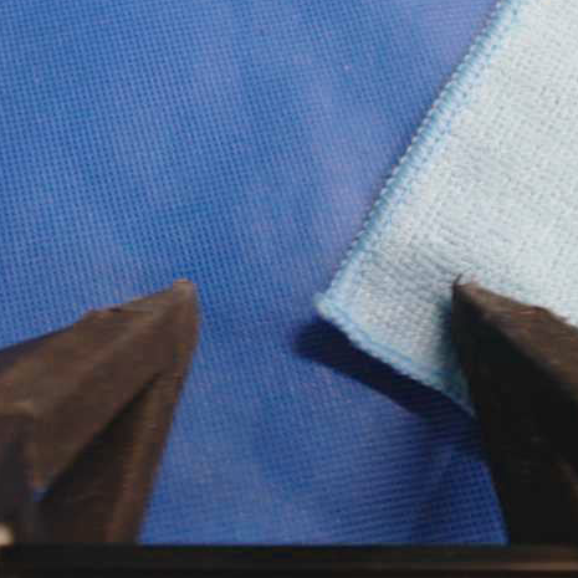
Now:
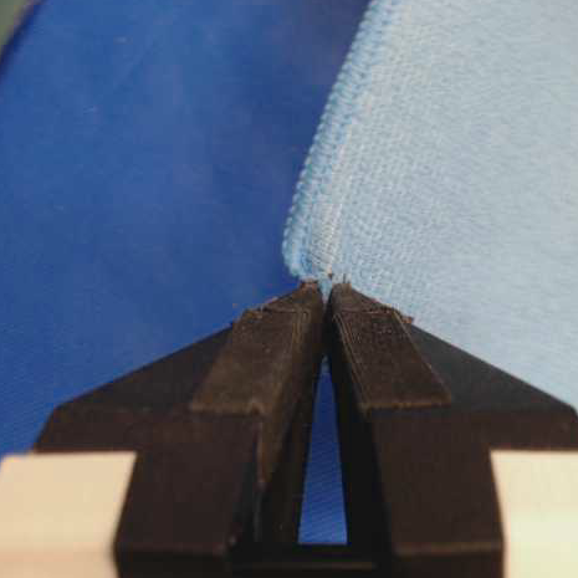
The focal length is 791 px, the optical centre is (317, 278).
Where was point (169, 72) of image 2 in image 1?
out of view
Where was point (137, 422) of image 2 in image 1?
on the gripper
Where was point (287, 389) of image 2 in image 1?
on the gripper
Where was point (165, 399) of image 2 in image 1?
on the gripper
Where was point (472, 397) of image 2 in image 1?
on the gripper
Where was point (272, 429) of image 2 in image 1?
on the gripper
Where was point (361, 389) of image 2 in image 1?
on the gripper
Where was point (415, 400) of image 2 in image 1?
on the gripper
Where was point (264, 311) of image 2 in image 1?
on the gripper
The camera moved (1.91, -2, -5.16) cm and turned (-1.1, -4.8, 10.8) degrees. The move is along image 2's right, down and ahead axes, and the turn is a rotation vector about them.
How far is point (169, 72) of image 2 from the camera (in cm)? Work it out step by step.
Match in image 1: out of view, so can't triangulate
Depth ≈ 24.3 cm
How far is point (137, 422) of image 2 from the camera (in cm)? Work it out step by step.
Match in image 1: it moves with the camera, so can't triangulate
Depth ≈ 8.6 cm
